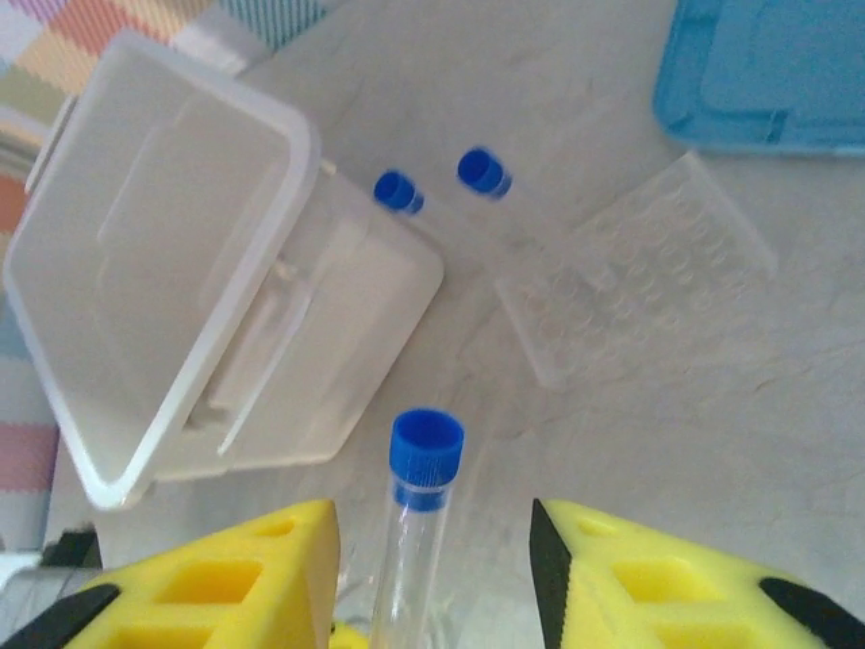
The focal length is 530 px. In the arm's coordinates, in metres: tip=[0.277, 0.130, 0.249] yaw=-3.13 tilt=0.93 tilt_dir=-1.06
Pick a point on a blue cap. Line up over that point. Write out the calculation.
Blue cap: at (481, 172)
Spot straight below the gripper: (674, 508)
Error right in the image ≈ -0.022 m
Error up in the image ≈ 0.120 m
Image right, in the arm's axes = (cos(yaw), sin(yaw)) = (cos(-3.13), sin(-3.13)) = (-1.000, -0.012)
Image up, in the arm's axes = (-sin(yaw), cos(yaw)) = (0.012, -1.000)
Move = error right × image right + error up × image up = -0.022 × (-1.000, -0.012) + 0.120 × (0.012, -1.000) = (0.023, -0.120) m
Goal = tip + move = (0.277, 0.130) + (0.023, -0.120) = (0.300, 0.010) m
Distance to move = √(0.023² + (-0.120)²) = 0.122 m
Lined up to begin with (within 0.02 m)? 0.122 ≥ 0.02, so no
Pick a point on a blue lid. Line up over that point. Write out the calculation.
Blue lid: at (761, 77)
Spot straight below the gripper: (674, 508)
Error right in the image ≈ 0.083 m
Error up in the image ≈ 0.232 m
Image right, in the arm's axes = (cos(yaw), sin(yaw)) = (cos(-3.13), sin(-3.13)) = (-1.000, -0.012)
Image up, in the arm's axes = (-sin(yaw), cos(yaw)) = (0.012, -1.000)
Move = error right × image right + error up × image up = 0.083 × (-1.000, -0.012) + 0.232 × (0.012, -1.000) = (-0.080, -0.233) m
Goal = tip + move = (0.277, 0.130) + (-0.080, -0.233) = (0.197, -0.103) m
Distance to move = √((-0.080)² + (-0.233)²) = 0.246 m
Lined up to begin with (within 0.02 m)? 0.246 ≥ 0.02, so no
